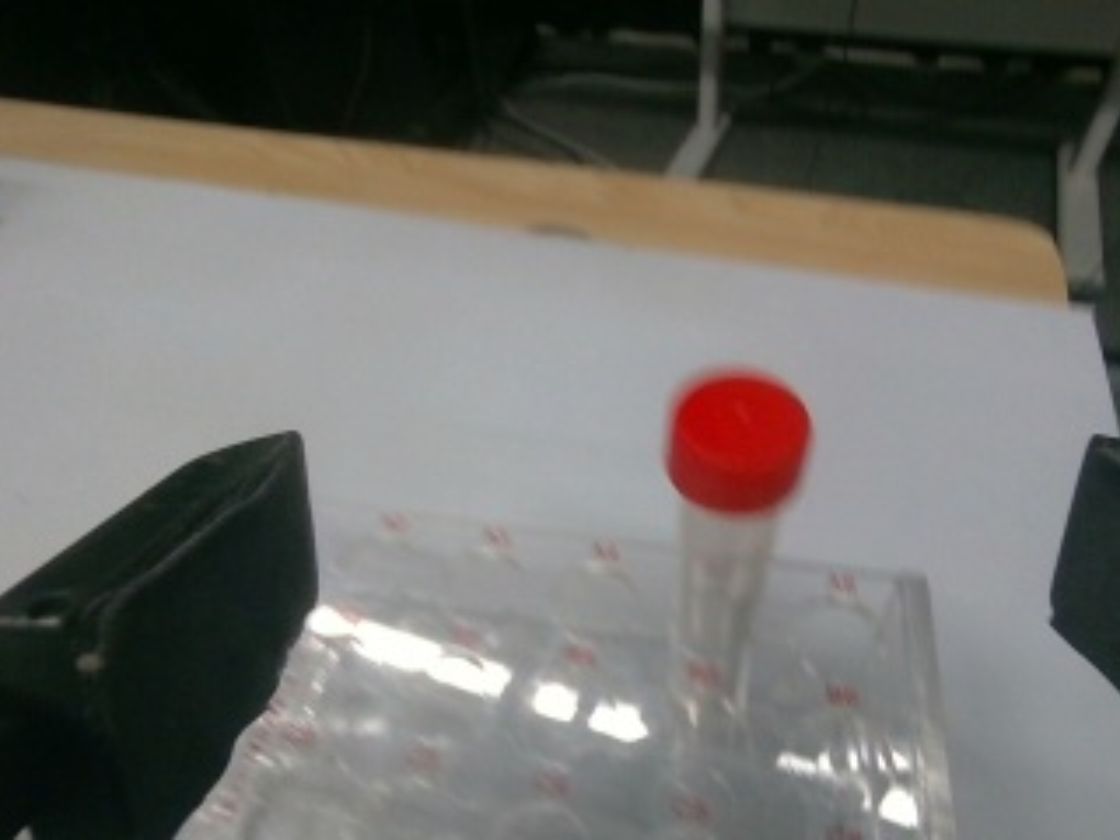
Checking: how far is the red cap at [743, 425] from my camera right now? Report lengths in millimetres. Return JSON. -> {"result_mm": 109}
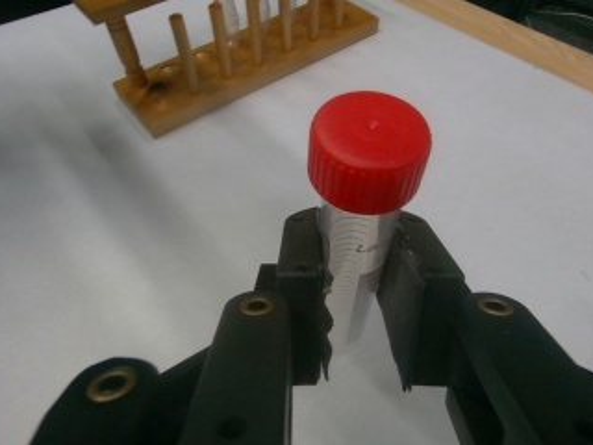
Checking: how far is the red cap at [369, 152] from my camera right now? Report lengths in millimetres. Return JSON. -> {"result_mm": 65}
